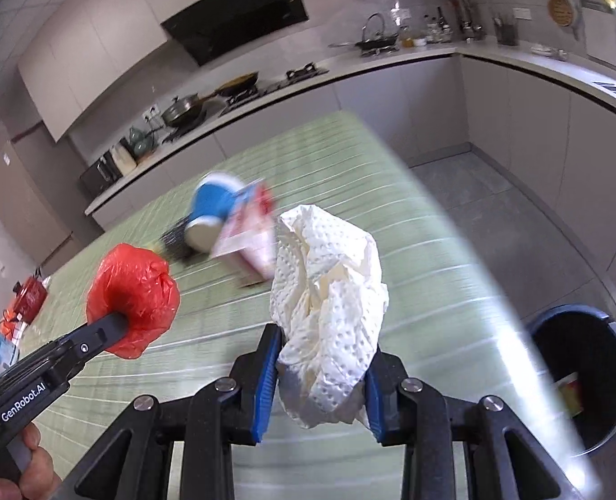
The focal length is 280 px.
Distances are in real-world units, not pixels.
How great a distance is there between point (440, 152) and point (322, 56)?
3.531 ft

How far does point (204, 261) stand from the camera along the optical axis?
0.320 m

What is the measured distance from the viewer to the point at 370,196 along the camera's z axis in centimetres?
28.8

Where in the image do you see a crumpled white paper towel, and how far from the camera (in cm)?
(329, 306), 8.4 cm

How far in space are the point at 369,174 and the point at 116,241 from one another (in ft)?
1.888

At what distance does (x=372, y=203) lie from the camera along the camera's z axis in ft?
0.917

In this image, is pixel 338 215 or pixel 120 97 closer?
pixel 338 215

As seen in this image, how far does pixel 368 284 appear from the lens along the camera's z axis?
8.8cm

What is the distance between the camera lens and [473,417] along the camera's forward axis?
58 millimetres

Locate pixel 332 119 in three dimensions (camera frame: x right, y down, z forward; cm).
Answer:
(4.8, -26.7, 52.1)

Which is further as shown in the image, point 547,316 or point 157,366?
point 547,316

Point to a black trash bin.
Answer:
(583, 378)

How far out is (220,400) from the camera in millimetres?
65

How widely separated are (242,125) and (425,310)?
5.148ft

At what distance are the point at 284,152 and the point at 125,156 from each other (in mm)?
1750

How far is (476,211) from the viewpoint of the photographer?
130.7 centimetres

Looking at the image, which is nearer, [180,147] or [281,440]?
[281,440]

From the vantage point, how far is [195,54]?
144.7 cm

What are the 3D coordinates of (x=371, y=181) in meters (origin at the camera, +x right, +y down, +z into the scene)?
(0.072, -0.079, 0.308)
